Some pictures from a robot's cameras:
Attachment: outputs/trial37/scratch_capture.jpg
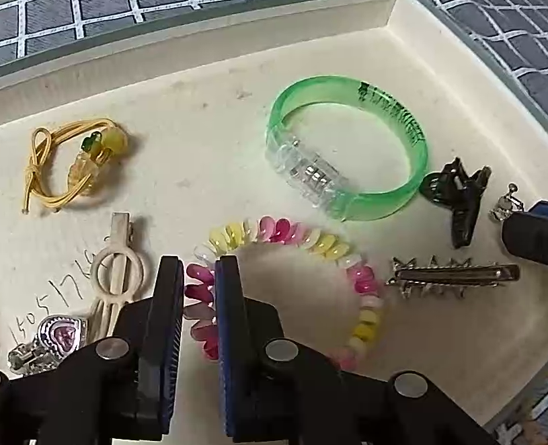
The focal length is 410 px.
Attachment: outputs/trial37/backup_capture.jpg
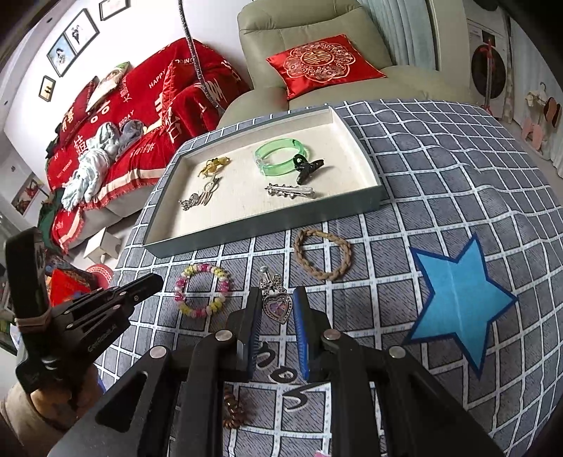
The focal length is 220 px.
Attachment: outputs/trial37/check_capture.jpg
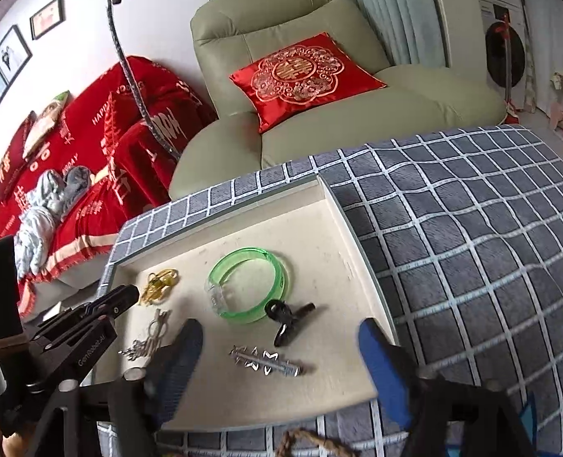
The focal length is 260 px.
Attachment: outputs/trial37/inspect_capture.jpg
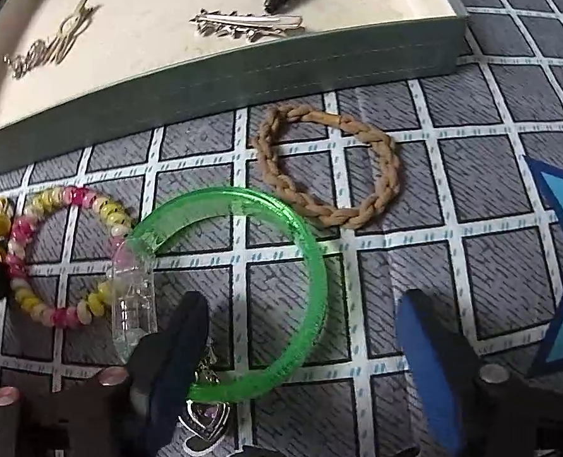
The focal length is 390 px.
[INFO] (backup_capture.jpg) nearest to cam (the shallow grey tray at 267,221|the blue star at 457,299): the blue star
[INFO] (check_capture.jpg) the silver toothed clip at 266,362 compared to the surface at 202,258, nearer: the silver toothed clip at 266,362
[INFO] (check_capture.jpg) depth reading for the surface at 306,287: 212 mm
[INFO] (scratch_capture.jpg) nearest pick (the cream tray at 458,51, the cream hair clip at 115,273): the cream hair clip
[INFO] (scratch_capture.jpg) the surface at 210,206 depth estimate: 164 mm
